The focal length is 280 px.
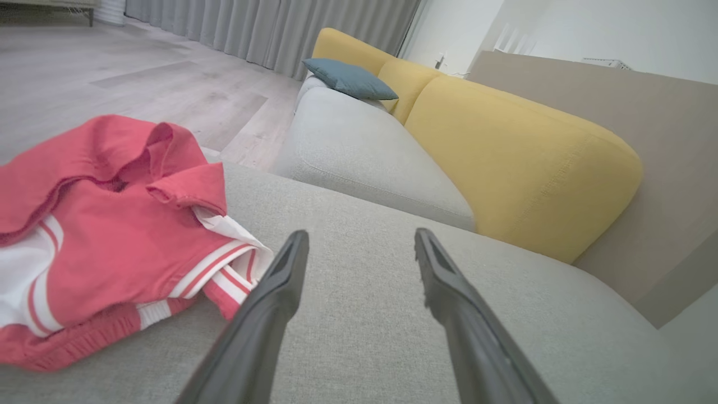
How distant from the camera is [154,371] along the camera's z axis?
0.173 metres

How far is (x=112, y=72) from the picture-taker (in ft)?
4.775

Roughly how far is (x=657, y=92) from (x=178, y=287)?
46.86 inches

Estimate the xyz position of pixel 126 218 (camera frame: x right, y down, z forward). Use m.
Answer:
(-0.161, 0.003, 0.185)

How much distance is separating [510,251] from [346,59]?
2.590 m

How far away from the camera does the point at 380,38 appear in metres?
3.302

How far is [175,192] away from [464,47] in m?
2.223

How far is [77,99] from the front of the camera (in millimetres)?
1101

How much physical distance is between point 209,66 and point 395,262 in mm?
2798

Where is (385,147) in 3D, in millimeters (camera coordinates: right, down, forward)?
(84, -214, 874)

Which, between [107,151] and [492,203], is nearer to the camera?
[107,151]

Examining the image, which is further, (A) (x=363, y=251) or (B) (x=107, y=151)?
(A) (x=363, y=251)

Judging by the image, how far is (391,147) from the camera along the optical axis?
89.4 cm

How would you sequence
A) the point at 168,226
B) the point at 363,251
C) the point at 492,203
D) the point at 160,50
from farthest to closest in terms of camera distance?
the point at 160,50 > the point at 492,203 > the point at 363,251 > the point at 168,226

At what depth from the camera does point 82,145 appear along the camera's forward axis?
203 millimetres

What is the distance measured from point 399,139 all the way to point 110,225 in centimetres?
99.4

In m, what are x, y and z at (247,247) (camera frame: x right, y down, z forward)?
(-0.096, 0.029, 0.234)

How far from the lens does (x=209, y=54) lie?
276.7 cm

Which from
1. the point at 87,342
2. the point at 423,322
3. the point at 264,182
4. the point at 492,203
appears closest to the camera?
the point at 87,342

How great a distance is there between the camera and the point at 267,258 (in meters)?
0.268

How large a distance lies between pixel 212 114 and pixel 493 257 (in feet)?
5.260

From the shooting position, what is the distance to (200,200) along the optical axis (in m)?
0.198

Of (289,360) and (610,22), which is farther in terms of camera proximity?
(610,22)
